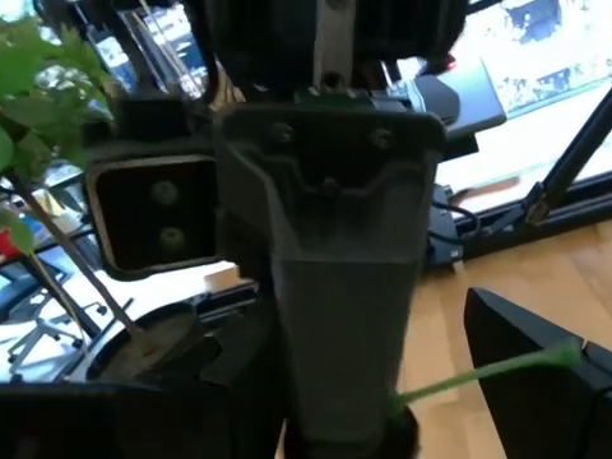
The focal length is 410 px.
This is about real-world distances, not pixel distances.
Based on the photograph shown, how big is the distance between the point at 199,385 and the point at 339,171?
63 mm

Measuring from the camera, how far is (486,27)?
2761mm

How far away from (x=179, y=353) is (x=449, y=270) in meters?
0.312

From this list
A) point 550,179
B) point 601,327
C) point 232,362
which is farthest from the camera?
point 550,179

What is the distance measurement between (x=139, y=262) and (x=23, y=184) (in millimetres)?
288

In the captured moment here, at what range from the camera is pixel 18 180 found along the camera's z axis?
0.369m

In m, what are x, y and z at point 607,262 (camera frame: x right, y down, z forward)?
(0.301, 0.032, 0.381)

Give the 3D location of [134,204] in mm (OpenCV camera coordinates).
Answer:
(-58, -8, 147)

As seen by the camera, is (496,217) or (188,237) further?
(496,217)

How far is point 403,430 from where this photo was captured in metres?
0.078

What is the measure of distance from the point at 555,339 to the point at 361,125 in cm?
6.4

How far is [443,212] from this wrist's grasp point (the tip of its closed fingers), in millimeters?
460

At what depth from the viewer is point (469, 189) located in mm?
614

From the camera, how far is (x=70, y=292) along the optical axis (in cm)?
305.8

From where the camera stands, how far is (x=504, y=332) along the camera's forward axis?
0.079 m

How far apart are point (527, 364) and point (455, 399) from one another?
0.301 m

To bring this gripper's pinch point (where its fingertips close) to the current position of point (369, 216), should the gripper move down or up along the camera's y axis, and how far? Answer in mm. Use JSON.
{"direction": "up", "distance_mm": 23}

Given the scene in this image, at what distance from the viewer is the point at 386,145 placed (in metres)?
0.103

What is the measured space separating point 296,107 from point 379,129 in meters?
0.021

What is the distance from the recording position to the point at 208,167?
14.9 centimetres

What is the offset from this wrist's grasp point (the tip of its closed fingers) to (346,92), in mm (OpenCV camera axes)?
(-11, -57, 4)

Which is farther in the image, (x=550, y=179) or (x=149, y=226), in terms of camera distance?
(x=550, y=179)

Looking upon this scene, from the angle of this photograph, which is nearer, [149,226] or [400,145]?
[400,145]

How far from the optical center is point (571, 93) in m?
2.843

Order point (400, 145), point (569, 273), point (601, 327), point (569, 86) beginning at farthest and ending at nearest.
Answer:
point (569, 86) > point (569, 273) > point (601, 327) > point (400, 145)

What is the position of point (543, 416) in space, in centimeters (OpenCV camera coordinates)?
(4.1, 3.2, 6.7)

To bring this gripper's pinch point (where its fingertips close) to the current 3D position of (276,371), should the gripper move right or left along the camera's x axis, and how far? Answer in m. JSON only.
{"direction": "left", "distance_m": 0.027}
